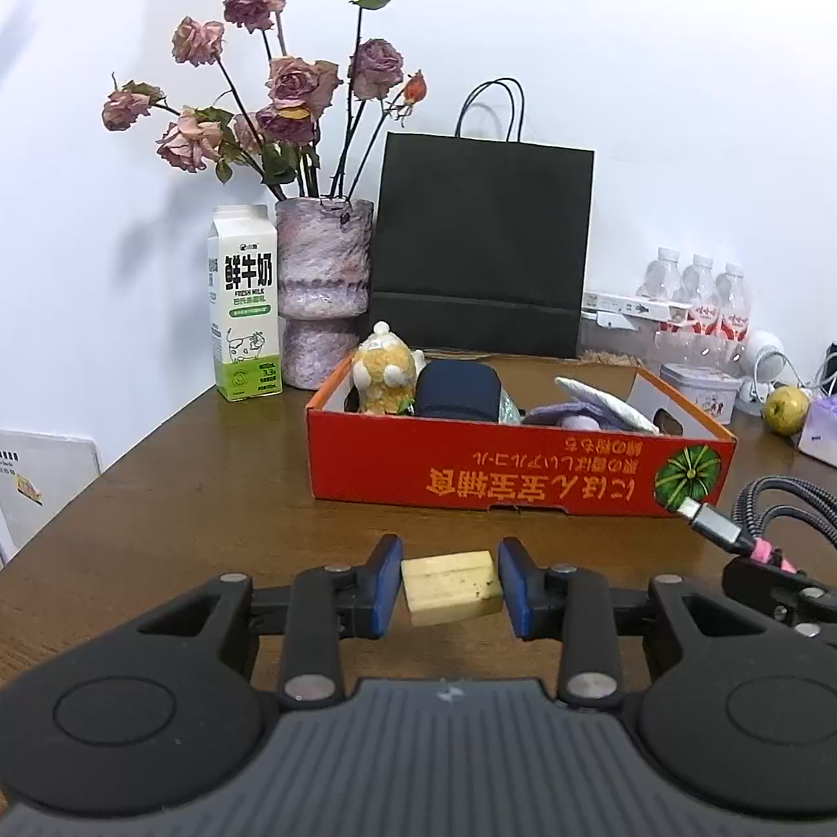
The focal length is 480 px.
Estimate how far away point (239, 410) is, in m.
0.504
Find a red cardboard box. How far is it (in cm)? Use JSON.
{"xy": [402, 460], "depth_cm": 33.0}
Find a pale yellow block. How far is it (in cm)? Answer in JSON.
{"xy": [445, 588], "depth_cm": 13.5}
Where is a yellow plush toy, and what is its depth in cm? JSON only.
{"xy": [384, 370], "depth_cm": 40.9}
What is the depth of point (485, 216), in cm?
51.8
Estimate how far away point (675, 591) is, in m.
0.089
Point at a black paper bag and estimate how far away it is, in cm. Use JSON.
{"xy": [481, 225], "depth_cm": 52.2}
